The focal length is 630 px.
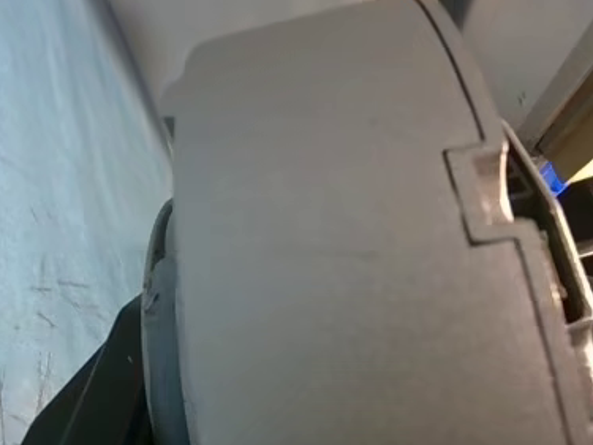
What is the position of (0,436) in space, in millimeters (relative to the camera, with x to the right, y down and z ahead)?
(-79, 57, 165)

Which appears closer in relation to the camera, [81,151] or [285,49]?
[285,49]

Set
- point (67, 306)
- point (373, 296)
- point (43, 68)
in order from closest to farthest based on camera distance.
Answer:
point (373, 296), point (67, 306), point (43, 68)

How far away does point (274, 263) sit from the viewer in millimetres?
63

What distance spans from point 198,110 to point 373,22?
24mm

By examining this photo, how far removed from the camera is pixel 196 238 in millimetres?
64

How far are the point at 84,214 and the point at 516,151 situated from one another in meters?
0.287

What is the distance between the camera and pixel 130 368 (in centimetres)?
7.5

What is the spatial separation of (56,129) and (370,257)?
0.290 metres

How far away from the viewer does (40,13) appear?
349 mm

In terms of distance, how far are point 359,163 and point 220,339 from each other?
0.076 feet

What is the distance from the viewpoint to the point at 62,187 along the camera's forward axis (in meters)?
0.296

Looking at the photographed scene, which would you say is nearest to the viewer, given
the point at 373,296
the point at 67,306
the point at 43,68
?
the point at 373,296

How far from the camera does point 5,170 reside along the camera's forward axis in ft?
0.751

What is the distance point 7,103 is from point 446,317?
240mm

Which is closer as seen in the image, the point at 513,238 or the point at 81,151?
the point at 513,238

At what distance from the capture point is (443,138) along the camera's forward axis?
0.066 m

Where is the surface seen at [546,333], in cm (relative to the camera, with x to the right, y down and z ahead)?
(2.4, 1.1, 5.9)

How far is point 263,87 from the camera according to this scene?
0.242 feet

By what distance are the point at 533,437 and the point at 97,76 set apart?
457 millimetres

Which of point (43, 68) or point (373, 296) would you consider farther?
point (43, 68)

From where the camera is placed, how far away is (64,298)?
0.831 ft

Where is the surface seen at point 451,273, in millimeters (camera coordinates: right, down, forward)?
(15, 5, 61)
